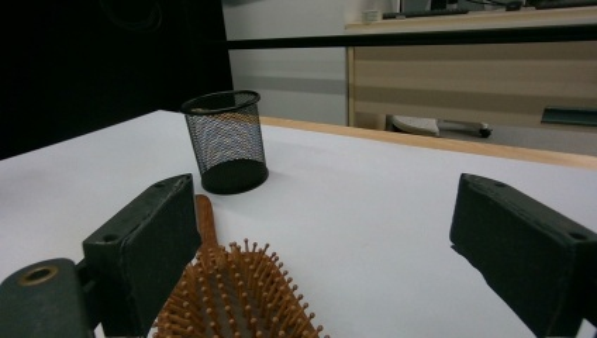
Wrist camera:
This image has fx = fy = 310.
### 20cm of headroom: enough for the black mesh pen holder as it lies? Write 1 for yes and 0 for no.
1

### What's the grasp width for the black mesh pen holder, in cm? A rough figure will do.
8cm

